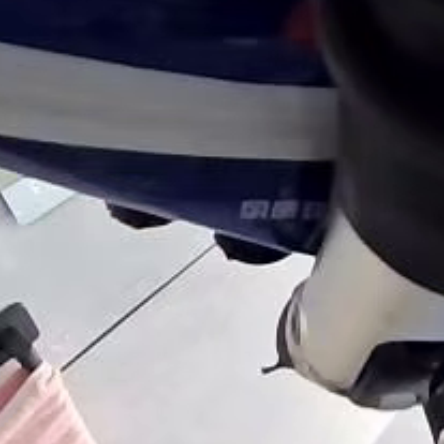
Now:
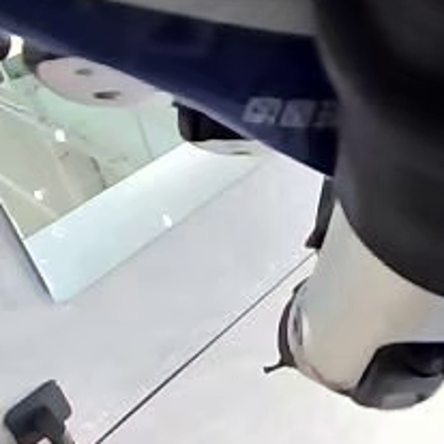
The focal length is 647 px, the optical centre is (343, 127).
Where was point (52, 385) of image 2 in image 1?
[19, 307]
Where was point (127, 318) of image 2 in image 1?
[93, 246]
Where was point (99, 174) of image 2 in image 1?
hidden
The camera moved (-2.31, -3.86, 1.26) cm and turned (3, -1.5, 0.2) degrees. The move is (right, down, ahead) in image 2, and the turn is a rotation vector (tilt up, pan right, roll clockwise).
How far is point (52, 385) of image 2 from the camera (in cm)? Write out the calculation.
In image 1: (19, 307)
Lens distortion: small
With the camera's turn undone = (19, 307) rotated by (-3, 1.5, -0.2) degrees = (36, 343)
Disparity in y = 343 - 385 = -42 px
Pixels from centre = 343 - 127 = 216 px
Depth = (focal length × move down - pixels from centre × move ahead) / disparity = (647 × (-3.86) - 216 × 1.26) / (-42) = (-2497.42 - 272.16) / (-42) = -2769.58 / (-42) = 65.9 cm
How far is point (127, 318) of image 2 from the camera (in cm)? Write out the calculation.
In image 1: (93, 246)
Lens distortion: small
With the camera's turn undone = (93, 246) rotated by (-3, 1.5, -0.2) degrees = (110, 281)
Disparity in y = 281 - 318 = -37 px
Pixels from centre = 281 - 127 = 154 px
Depth = (focal length × move down - pixels from centre × move ahead) / disparity = (647 × (-3.86) - 154 × 1.26) / (-37) = (-2497.42 - 194.04) / (-37) = -2691.46 / (-37) = 72.7 cm
